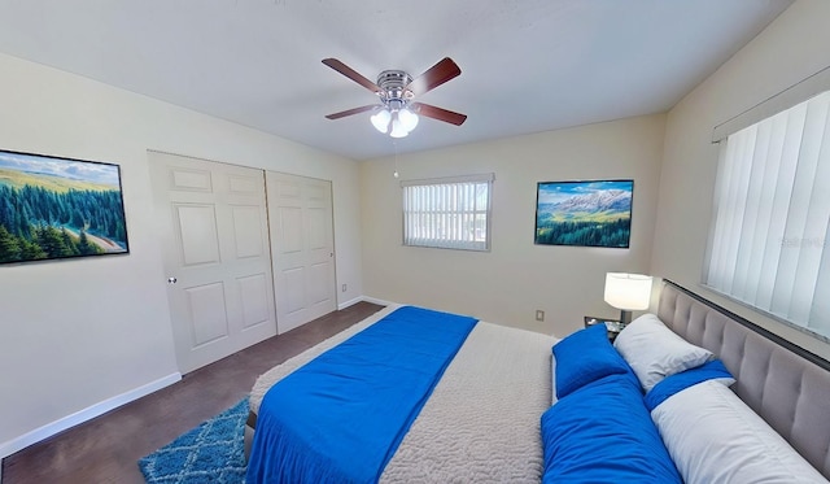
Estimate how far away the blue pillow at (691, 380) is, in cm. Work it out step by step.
Endpoints: (644, 398), (727, 369)
Real span ~ 37.3 cm
Span in pixels = sqrt((727 - 644)**2 + (398 - 369)**2) = 88 px
Focal length ~ 260 px
Distance = focal length * real span / span in pixels = 260 * 37.3 / 88 = 110.2 cm
